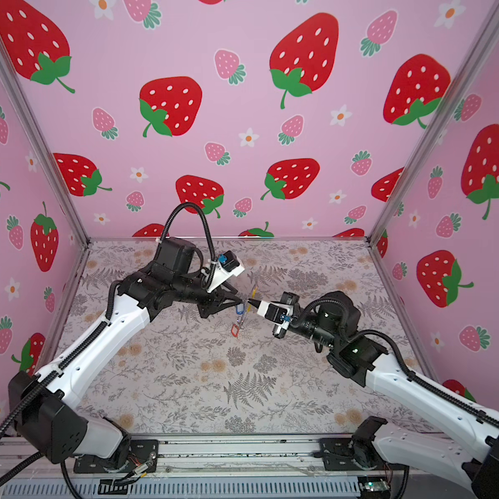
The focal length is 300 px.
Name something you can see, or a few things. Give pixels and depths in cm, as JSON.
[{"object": "aluminium frame rail front", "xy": [306, 466], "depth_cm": 74.8}]
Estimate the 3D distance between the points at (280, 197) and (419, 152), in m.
0.449
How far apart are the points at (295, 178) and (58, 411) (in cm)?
98.0
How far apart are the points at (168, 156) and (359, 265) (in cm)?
80.8
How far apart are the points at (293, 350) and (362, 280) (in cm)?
40.7
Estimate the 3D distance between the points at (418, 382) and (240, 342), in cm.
52.9
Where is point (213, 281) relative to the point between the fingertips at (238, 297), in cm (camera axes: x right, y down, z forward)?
-5.8, -4.1, -11.0
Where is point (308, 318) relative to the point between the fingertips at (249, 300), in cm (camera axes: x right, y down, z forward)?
11.2, 3.0, -7.9
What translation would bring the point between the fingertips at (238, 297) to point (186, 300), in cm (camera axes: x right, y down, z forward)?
-11.5, 0.0, -8.4
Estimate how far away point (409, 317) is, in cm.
106.5
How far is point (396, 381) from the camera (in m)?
0.512
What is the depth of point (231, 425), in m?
0.805
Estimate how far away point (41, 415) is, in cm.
39.9
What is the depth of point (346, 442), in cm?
77.1
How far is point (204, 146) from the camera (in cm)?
98.3
